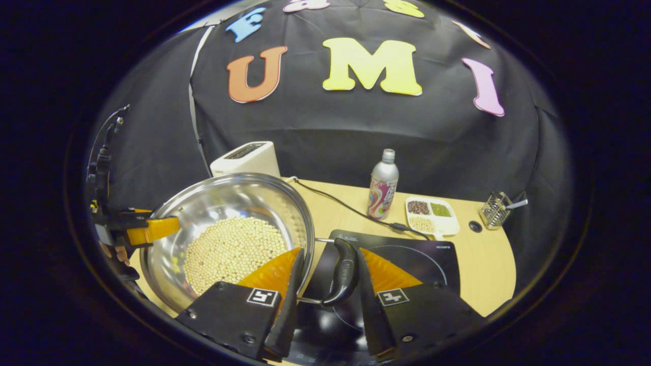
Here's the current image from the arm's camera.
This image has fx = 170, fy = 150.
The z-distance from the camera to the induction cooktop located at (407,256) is 25.4 centimetres.
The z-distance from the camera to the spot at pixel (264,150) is 48.7 centimetres.
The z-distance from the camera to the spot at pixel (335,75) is 47.5 centimetres.
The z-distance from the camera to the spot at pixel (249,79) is 51.7 centimetres.
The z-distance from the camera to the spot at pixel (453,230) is 32.0 centimetres.
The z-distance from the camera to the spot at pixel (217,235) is 23.3 centimetres.
